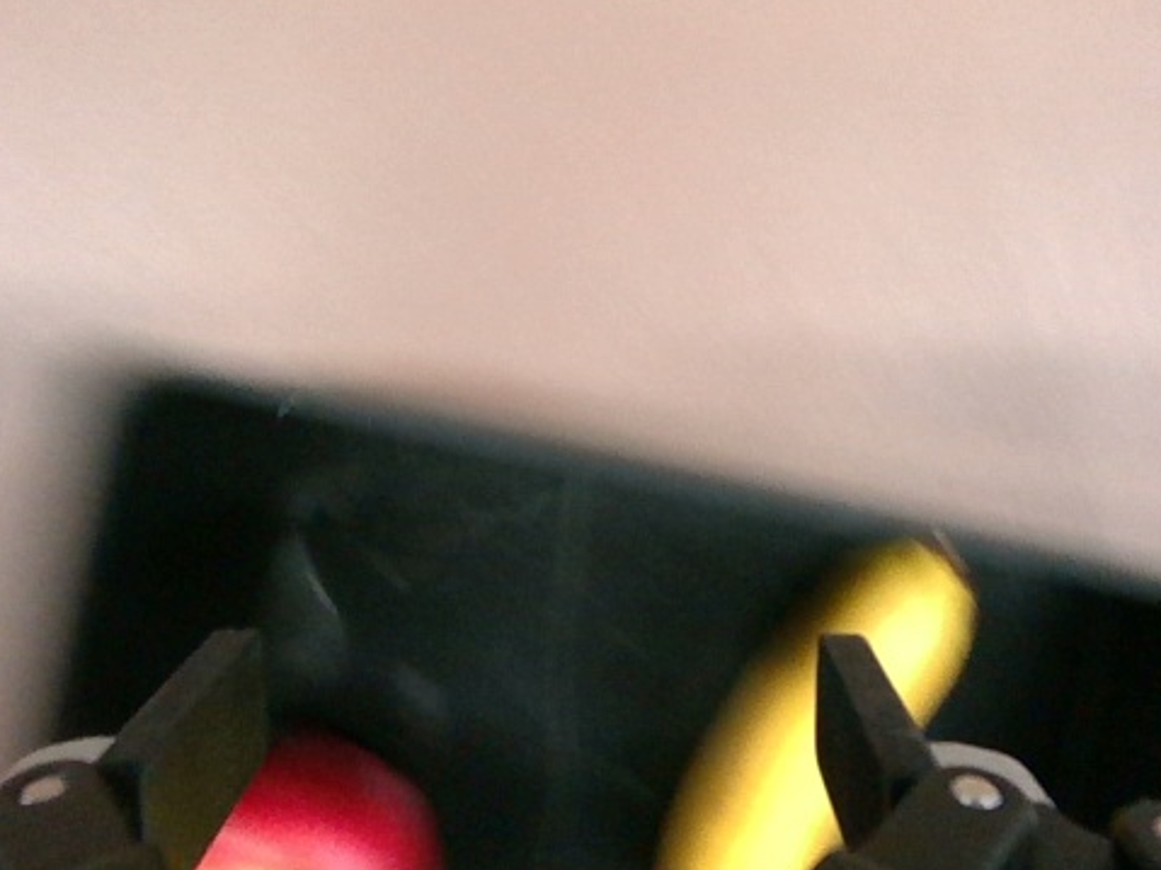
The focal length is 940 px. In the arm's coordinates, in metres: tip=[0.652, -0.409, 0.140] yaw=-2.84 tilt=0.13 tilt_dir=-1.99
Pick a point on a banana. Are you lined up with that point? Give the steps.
Banana: at (750, 822)
Where the gripper would land: (532, 531)
Offset right in the image ≈ 0.061 m
Offset up in the image ≈ -0.081 m
Image right, in the arm's axes = (cos(yaw), sin(yaw)) = (cos(-2.84), sin(-2.84)) = (-0.955, -0.297)
Image up, in the arm's axes = (-sin(yaw), cos(yaw)) = (0.297, -0.955)
Move = offset right × image right + offset up × image up = 0.061 × (-0.955, -0.297) + (-0.081) × (0.297, -0.955) = (-0.082, 0.059) m
Goal = tip + move = (0.652, -0.409) + (-0.082, 0.059) = (0.570, -0.350) m
Distance to move = √((-0.082)² + 0.059²) = 0.101 m
Lined up (within 0.02 m)? 0.101 ≥ 0.02, so no
